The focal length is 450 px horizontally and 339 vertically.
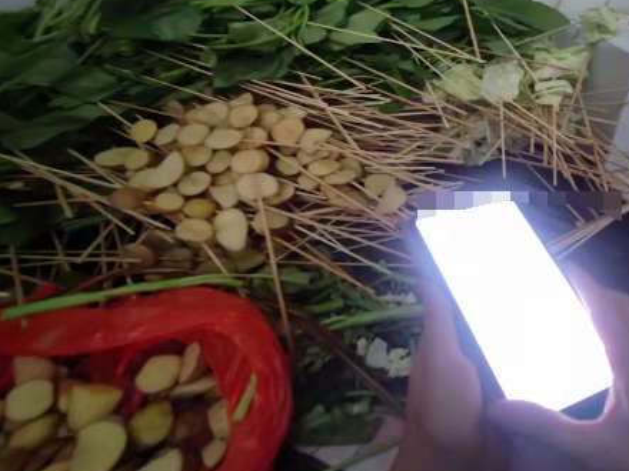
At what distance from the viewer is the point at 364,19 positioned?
0.432 metres

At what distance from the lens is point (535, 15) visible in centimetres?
43.1

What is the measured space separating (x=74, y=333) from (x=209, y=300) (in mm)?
83

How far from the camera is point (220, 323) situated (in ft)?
1.167

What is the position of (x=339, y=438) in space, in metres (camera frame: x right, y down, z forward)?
(0.024, 0.170, 0.363)

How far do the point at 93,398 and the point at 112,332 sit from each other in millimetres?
52

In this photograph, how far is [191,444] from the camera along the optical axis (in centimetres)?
36.8

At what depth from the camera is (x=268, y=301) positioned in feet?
1.384

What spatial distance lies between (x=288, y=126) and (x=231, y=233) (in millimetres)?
136

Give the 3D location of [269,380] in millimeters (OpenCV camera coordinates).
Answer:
(-21, 112, 339)

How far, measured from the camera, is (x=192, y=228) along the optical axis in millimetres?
423

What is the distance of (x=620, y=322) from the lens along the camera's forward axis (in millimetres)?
241

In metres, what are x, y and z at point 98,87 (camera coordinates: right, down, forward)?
(-0.208, -0.193, 0.479)

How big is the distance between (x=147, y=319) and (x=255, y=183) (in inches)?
5.67

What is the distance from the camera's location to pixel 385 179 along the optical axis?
1.426ft

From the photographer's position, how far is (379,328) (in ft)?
1.346

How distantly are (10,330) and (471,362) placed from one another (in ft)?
1.015
